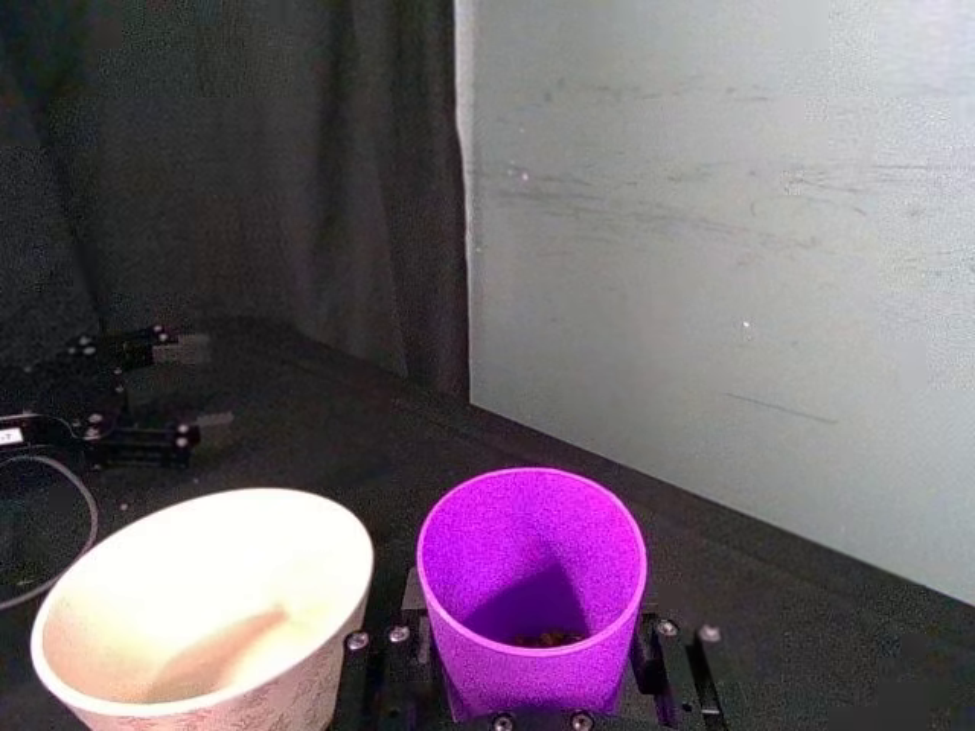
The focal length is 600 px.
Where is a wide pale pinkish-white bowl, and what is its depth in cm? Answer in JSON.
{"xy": [204, 617], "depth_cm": 31.3}
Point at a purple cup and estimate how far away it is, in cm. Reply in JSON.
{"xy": [529, 552], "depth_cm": 16.5}
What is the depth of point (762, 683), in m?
0.303
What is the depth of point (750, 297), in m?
0.669
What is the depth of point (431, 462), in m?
0.489
